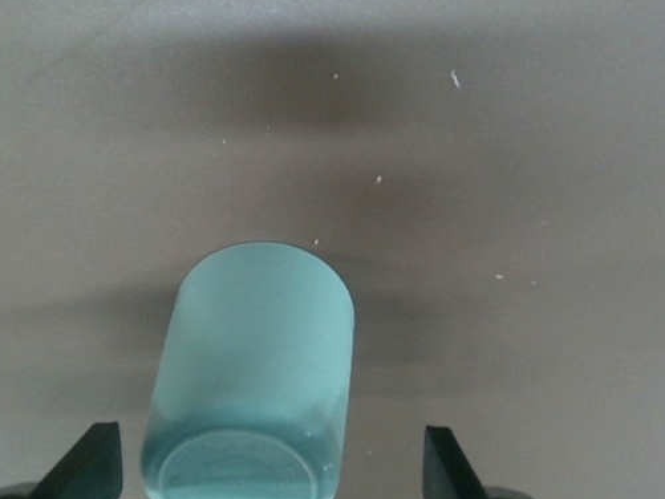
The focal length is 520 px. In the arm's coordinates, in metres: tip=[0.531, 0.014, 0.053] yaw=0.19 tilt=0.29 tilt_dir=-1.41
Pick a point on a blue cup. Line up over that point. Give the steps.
Blue cup: at (247, 418)
Where the gripper would land: (277, 438)
Gap right in the picture ≈ -0.006 m
Gap up in the picture ≈ 0.029 m
Picture right, in the arm's axes = (cos(yaw), sin(yaw)) = (cos(0.19), sin(0.19)) = (0.982, 0.189)
Picture up, in the arm's axes = (-sin(yaw), cos(yaw)) = (-0.189, 0.982)
Move = gap right × picture right + gap up × picture up = -0.006 × (0.982, 0.189) + 0.029 × (-0.189, 0.982) = (-0.011, 0.027) m
New position = tip + move = (0.531, 0.014) + (-0.011, 0.027) = (0.520, 0.041) m
Length of the move = √((-0.011)² + 0.027²) = 0.029 m
Lined up before moving (within 0.02 m)? 0.029 ≥ 0.02, so no
